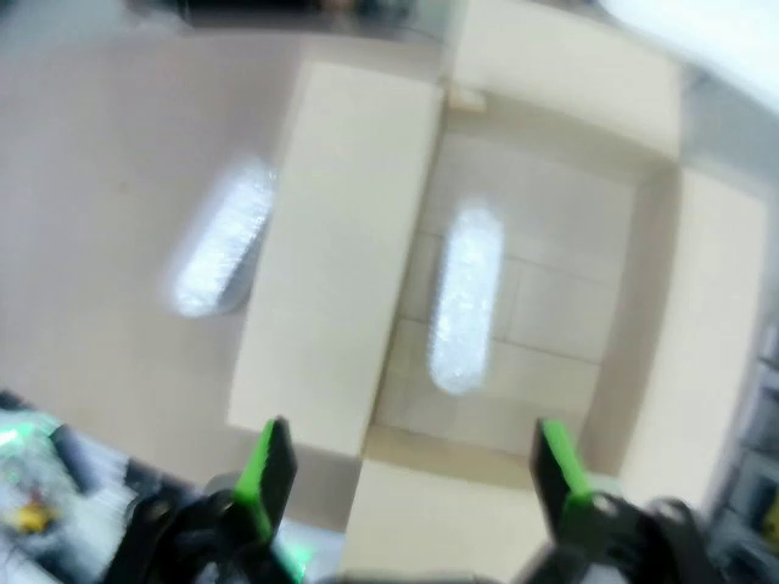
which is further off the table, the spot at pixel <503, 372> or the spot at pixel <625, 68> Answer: the spot at pixel <625, 68>
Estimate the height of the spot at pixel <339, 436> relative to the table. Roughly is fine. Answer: 109 mm
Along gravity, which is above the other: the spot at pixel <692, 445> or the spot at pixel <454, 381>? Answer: the spot at pixel <692, 445>
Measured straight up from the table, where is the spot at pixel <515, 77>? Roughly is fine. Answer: 100 mm
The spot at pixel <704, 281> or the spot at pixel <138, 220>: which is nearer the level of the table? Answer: the spot at pixel <138, 220>
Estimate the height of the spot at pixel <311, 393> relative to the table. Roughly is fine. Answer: 114 mm
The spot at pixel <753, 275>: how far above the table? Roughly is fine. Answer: 102 mm
